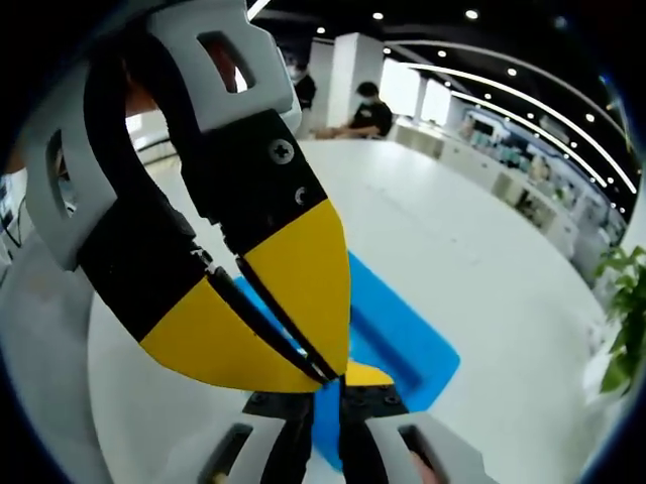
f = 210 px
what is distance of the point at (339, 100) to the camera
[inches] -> About 115.9 inches from the camera.
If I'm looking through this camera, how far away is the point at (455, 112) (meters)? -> It's about 3.918 meters away.
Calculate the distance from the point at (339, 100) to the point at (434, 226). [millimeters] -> Straight line: 3668 millimeters.
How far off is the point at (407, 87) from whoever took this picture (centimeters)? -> 349.1 centimeters from the camera.
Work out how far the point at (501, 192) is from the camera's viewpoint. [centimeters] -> I'd estimate 186.8 centimeters.
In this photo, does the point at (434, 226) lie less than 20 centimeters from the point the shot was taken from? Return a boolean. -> false
